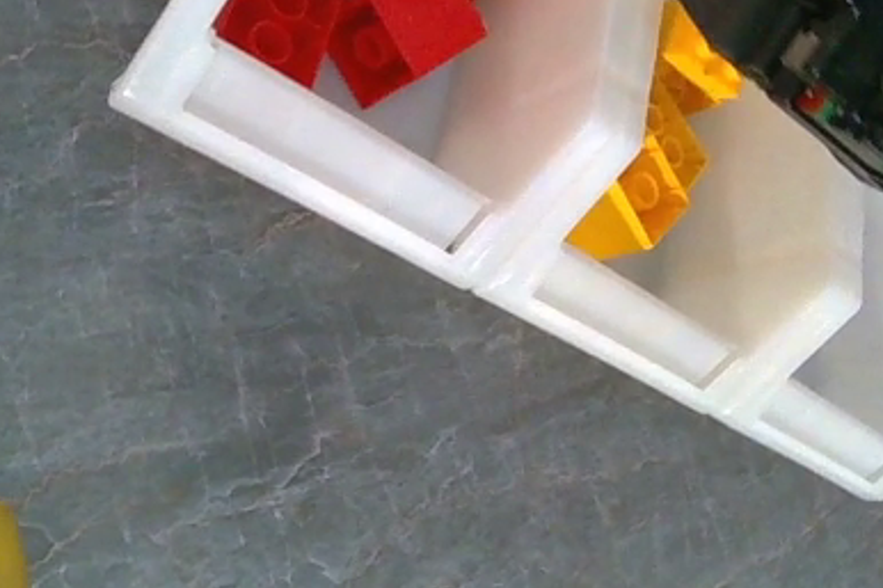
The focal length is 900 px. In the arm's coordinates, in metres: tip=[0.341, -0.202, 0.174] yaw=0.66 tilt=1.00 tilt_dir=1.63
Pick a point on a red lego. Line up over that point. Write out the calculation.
Red lego: at (415, 19)
Spot straight below the gripper: (15, 524)
Gap right in the picture ≈ 0.088 m
Gap up in the picture ≈ 0.149 m
Picture right, in the arm's axes = (cos(yaw), sin(yaw)) = (cos(0.66), sin(0.66)) = (0.790, 0.613)
Picture up, in the arm's axes = (-sin(yaw), cos(yaw)) = (-0.613, 0.790)
Move = gap right × picture right + gap up × picture up = 0.088 × (0.790, 0.613) + 0.149 × (-0.613, 0.790) = (-0.022, 0.172) m
Target = tip + move = (0.341, -0.202) + (-0.022, 0.172) = (0.319, -0.030) m
Length of the move = √((-0.022)² + 0.172²) = 0.173 m
Lined up already (within 0.02 m)? 0.173 ≥ 0.02, so no
